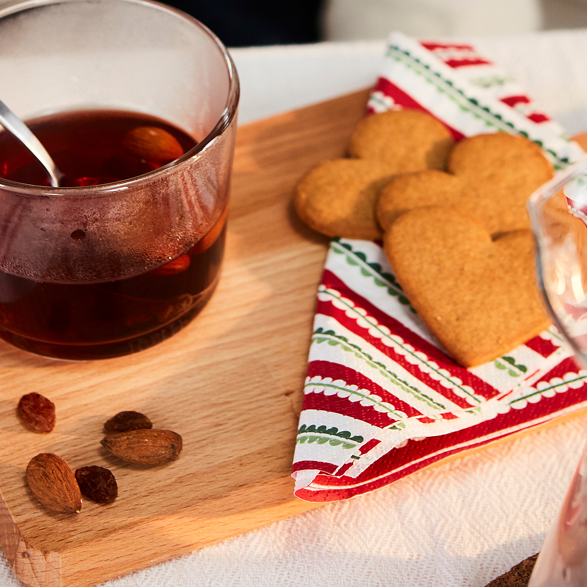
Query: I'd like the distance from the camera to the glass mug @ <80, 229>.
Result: Around 41.3cm
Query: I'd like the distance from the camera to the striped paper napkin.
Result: Around 43.5cm
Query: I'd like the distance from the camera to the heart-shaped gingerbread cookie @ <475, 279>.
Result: Around 44.8cm
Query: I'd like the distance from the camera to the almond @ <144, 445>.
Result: Around 41.5cm
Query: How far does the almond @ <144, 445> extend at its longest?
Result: Around 2.2cm
